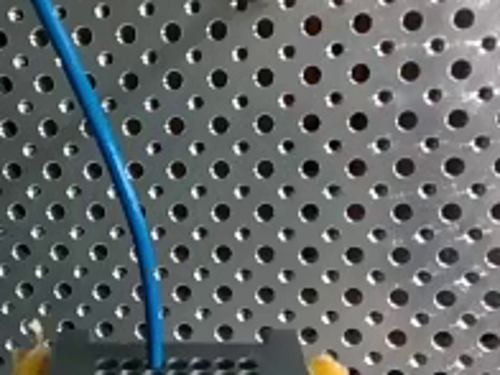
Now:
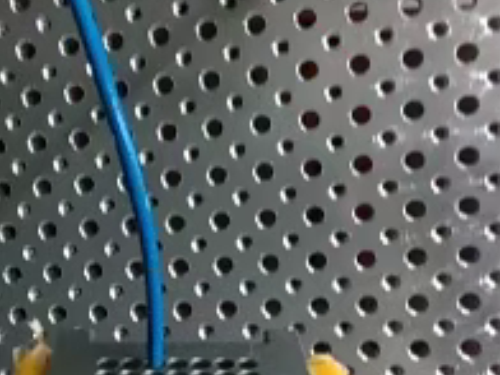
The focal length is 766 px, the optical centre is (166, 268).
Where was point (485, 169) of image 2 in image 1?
[469, 179]
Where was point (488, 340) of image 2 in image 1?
[459, 334]
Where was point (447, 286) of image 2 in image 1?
[427, 283]
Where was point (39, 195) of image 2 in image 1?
[49, 177]
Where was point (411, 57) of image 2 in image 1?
[409, 70]
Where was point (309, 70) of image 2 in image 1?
[313, 75]
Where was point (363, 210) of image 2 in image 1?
[354, 210]
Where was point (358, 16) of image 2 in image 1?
[362, 27]
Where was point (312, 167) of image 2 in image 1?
[310, 167]
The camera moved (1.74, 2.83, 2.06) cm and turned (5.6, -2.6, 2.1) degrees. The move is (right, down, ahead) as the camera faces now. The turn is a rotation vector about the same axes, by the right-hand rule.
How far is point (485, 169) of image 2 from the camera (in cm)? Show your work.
Same point in image 1: (469, 179)
Lens distortion: small
Corrected for the turn = (469, 179) rotated by (-5.6, 2.6, -2.1) degrees = (505, 241)
Disparity in y = 241 − 169 = 72 px
Pixels from centre = 241 − 268 = -27 px
Depth = (focal length × move down − pixels from centre × move ahead) ÷ disparity = (766 × 2.83 − (-27) × 2.06) ÷ 72 = (2167.78 − (-55.62)) ÷ 72 = 2223.4 ÷ 72 = 30.9 cm
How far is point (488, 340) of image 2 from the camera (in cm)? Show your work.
Same point in image 1: (459, 334)
Lens distortion: small
Corrected for the turn = (459, 334) rotated by (-5.6, 2.6, -2.1) degrees = (507, 400)
Disparity in y = 400 − 340 = 60 px
Pixels from centre = 400 − 268 = 132 px
Depth = (focal length × move down − pixels from centre × move ahead) ÷ disparity = (766 × 2.83 − 132 × 2.06) ÷ 60 = (2167.78 − 271.92) ÷ 60 = 1895.86 ÷ 60 = 31.6 cm
